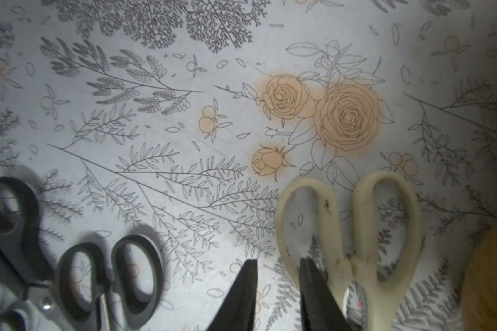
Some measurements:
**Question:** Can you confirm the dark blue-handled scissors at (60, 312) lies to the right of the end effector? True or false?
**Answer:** false

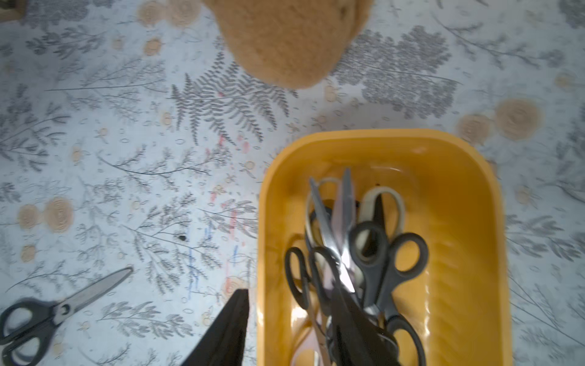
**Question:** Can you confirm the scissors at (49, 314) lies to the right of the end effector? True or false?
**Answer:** false

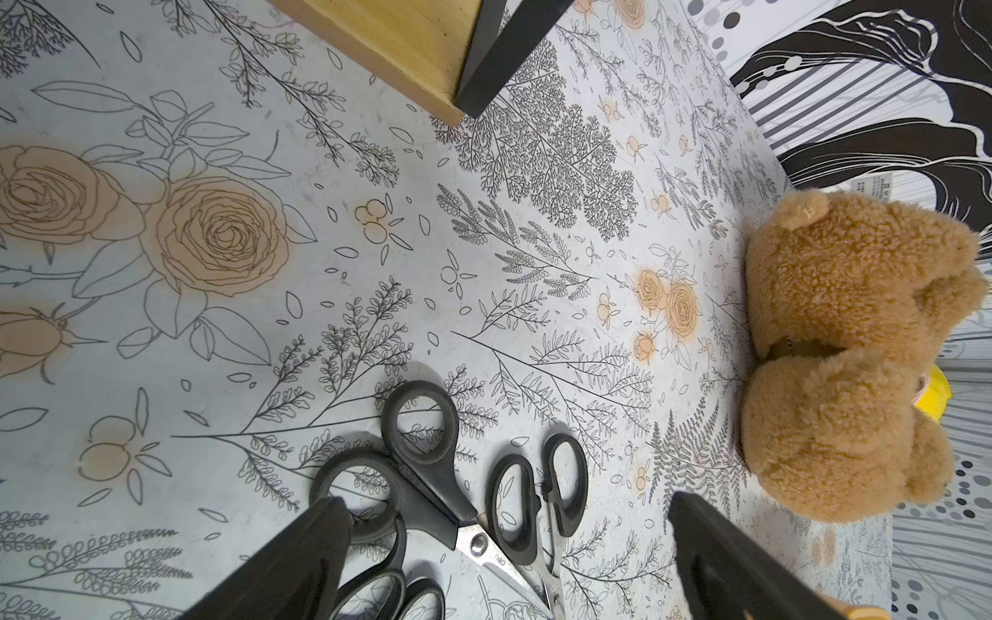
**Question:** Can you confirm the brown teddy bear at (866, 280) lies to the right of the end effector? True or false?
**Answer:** true

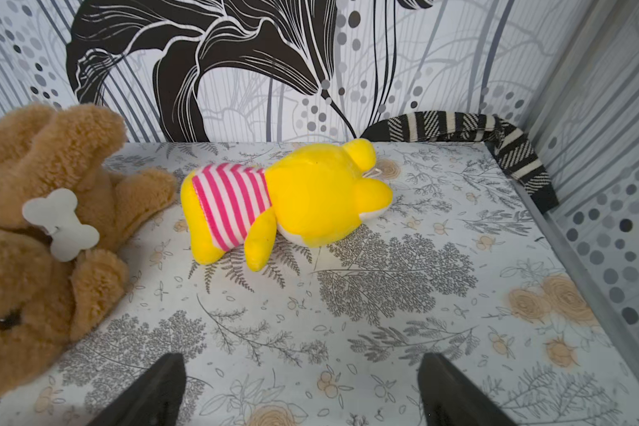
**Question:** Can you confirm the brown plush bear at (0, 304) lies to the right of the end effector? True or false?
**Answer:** false

